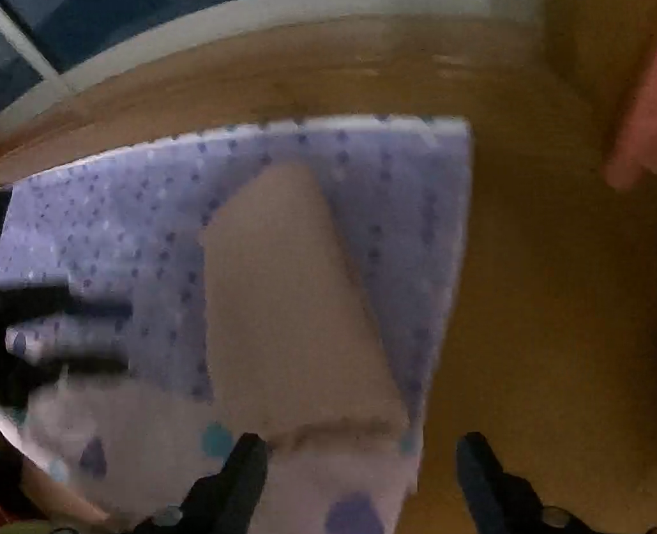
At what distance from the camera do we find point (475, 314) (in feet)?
0.929

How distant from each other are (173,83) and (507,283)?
42.9 cm

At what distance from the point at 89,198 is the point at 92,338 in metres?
0.243

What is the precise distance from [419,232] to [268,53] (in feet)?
0.833

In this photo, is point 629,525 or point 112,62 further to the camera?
point 112,62

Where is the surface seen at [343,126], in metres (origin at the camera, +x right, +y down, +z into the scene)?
(0.014, -0.144, 0.381)

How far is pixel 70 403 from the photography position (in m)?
0.342

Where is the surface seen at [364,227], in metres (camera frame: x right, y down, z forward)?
(0.030, -0.034, 0.331)

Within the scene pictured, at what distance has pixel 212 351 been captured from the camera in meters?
0.300

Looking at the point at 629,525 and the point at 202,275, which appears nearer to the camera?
the point at 629,525

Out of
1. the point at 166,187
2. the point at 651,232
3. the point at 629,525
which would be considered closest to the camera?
the point at 629,525

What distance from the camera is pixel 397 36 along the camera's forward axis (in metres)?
0.336

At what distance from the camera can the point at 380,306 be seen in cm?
29.4

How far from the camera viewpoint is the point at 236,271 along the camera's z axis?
0.323 meters

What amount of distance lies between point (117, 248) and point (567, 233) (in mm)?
475

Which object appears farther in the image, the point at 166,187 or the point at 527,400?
the point at 166,187

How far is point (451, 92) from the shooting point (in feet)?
1.044

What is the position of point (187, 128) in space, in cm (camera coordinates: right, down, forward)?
(-16.8, -17.2, 43.0)

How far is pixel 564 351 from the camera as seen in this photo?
9.89 inches

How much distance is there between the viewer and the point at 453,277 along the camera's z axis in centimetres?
29.3

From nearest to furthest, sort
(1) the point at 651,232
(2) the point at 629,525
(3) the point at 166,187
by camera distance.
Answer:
(2) the point at 629,525, (1) the point at 651,232, (3) the point at 166,187

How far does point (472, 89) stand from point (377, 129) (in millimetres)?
101

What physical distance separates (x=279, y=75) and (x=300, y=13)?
0.101 meters
